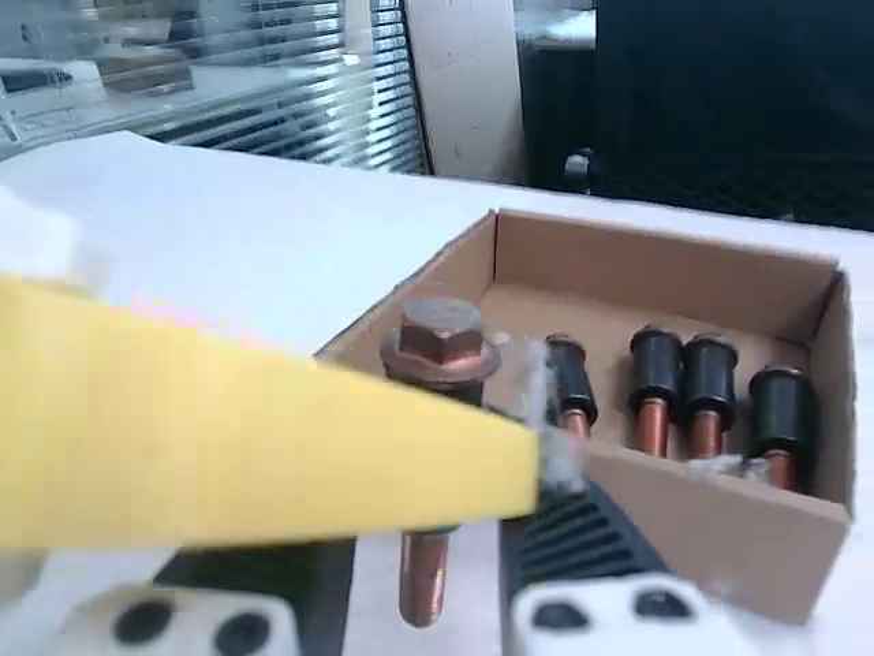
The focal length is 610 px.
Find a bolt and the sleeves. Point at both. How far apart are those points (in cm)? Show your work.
Bolt: pixel (440, 349), depth ≈ 10.4 cm
Sleeves: pixel (656, 358), depth ≈ 23.0 cm
Difference in the image plane ≈ 7.9 cm
Depth difference = 23.0 - 10.4 = 12.6 cm
Straight-line distance = sqrt(difference in the image plane^2 + depth difference^2) = sqrt(7.9^2 + 12.6^2) = 14.9 cm
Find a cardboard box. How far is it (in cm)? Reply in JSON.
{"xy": [656, 267], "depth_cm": 27.6}
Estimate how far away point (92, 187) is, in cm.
53.4
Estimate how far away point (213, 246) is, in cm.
41.2
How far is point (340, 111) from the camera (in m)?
1.021
